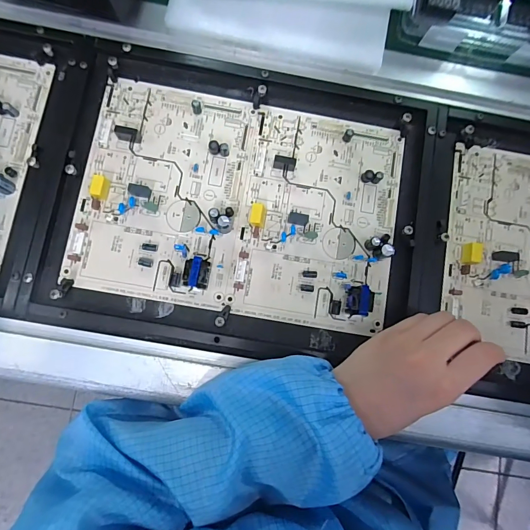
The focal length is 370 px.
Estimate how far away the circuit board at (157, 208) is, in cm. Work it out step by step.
Edges: (179, 90), (144, 298)
Actual span ≈ 19.0 cm
Span in pixels = √((179 − 144)² + (298 − 90)²) = 211 px
Distance = focal length × actual span / span in pixels = 370 × 19.0 / 211 = 33.3 cm
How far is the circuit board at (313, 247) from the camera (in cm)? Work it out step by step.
Edges: (332, 118), (300, 324)
Actual span ≈ 19.0 cm
Span in pixels = √((332 − 300)² + (324 − 118)²) = 208 px
Distance = focal length × actual span / span in pixels = 370 × 19.0 / 208 = 33.8 cm
